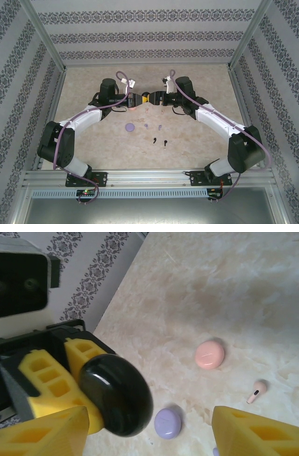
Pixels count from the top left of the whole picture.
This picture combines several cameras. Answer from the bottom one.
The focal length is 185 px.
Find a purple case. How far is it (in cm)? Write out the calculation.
Location: (168, 423)
Endpoints: (168, 408), (168, 439)
Size in pixels = 439 - 408 = 31 px
Real size ≈ 4.8 cm
Depth = focal length · real size / size in pixels = 185 · 4.8 / 31 = 28.6 cm
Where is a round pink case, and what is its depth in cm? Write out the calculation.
Location: (209, 354)
Endpoints: (195, 354), (224, 354)
Size in pixels = 224 - 195 = 29 px
Real size ≈ 4.8 cm
Depth = focal length · real size / size in pixels = 185 · 4.8 / 29 = 30.6 cm
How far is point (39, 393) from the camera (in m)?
0.097
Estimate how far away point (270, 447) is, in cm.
5.7
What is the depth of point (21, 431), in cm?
6.8
